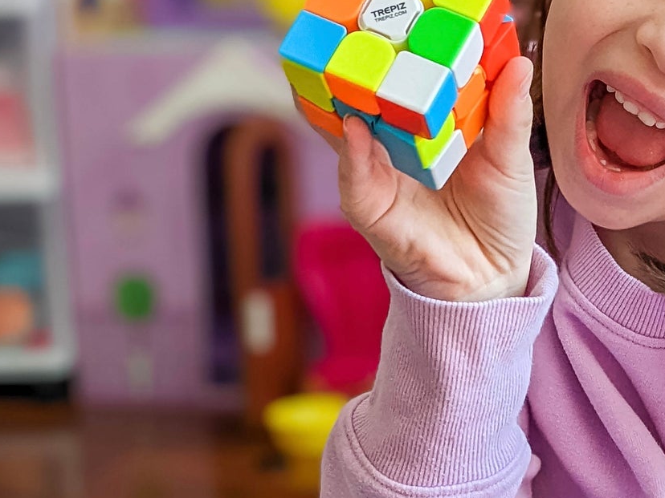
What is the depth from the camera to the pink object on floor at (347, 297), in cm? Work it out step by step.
Edge pixels: (333, 221), (355, 395)
True span across the view ≈ 21.7 cm
Span in the image = √((355 − 333)² + (395 − 221)²) = 175 px
Focal length ≈ 1550 px
Distance from the camera = focal length × true span ÷ span in the image = 1550 × 21.7 ÷ 175 = 192.2 cm
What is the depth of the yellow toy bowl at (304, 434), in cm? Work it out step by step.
Edge pixels: (306, 392), (306, 487)
True span across the view ≈ 11.5 cm
Span in the image = 487 − 392 = 95 px
Distance from the camera = focal length × true span ÷ span in the image = 1550 × 11.5 ÷ 95 = 187.6 cm
